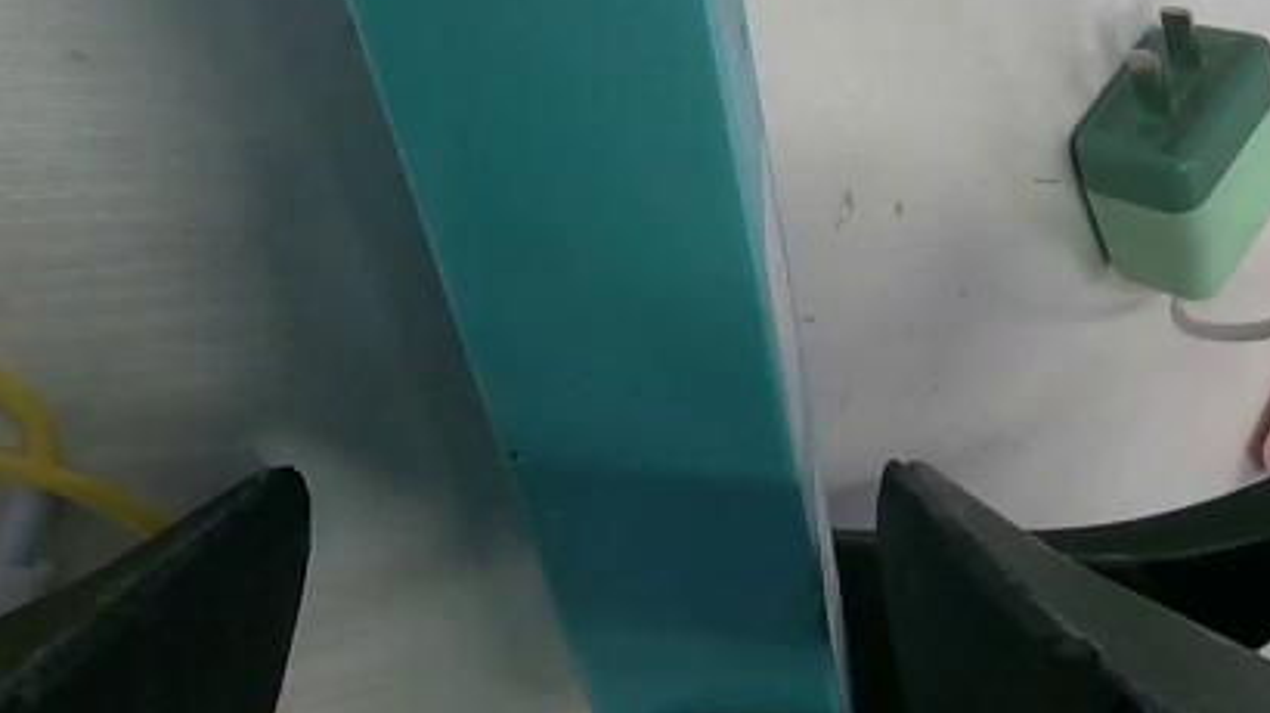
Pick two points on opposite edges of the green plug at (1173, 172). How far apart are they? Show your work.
Real span ~ 5.7 cm
Edge pixels: (1109, 266), (1265, 38)
Span in pixels = sqrt((1265 - 1109)**2 + (266 - 38)**2) = 276 px
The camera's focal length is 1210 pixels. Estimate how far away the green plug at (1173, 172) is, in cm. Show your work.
Depth = focal length * real span / span in pixels = 1210 * 5.7 / 276 = 25.0 cm
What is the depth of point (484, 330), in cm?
11.8
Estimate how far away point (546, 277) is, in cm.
11.5
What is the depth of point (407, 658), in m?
0.175
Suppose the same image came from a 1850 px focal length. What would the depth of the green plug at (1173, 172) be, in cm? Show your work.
Depth = focal length * real span / span in pixels = 1850 * 5.7 / 276 = 38.2 cm
